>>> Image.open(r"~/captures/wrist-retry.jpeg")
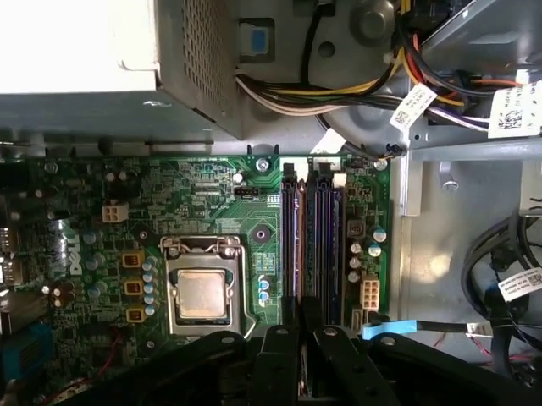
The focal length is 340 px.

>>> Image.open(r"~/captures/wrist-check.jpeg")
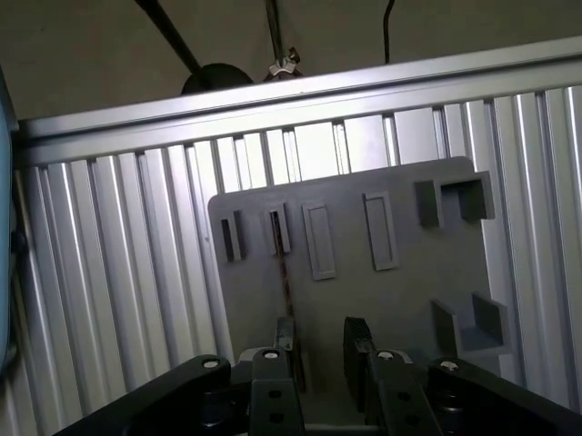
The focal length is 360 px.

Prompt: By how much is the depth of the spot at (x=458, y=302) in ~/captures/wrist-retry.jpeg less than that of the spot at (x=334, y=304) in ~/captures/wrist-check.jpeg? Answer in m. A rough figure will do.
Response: 0.05 metres

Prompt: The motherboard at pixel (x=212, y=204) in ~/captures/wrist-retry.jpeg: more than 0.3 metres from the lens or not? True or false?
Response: false

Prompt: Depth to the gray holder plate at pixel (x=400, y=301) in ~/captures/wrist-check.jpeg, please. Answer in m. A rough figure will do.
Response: about 0.28 metres

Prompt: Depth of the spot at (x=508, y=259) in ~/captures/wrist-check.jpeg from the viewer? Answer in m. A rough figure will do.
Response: about 0.28 metres

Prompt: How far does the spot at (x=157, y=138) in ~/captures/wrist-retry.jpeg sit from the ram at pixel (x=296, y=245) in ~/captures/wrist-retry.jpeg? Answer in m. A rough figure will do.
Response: about 0.10 metres

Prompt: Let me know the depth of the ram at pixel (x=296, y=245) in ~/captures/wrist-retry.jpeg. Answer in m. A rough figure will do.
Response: about 0.19 metres

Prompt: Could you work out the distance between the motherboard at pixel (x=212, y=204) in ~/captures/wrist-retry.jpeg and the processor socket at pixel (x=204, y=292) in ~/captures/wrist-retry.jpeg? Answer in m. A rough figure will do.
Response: about 0.06 metres

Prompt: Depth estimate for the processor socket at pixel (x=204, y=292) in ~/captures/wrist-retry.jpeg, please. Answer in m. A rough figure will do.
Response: about 0.21 metres

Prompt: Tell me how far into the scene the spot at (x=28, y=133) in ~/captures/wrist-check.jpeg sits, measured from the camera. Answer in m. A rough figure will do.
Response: about 0.28 metres

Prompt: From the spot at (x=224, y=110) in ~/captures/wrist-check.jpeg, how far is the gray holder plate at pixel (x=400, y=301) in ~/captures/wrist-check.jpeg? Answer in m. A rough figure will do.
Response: about 0.20 metres

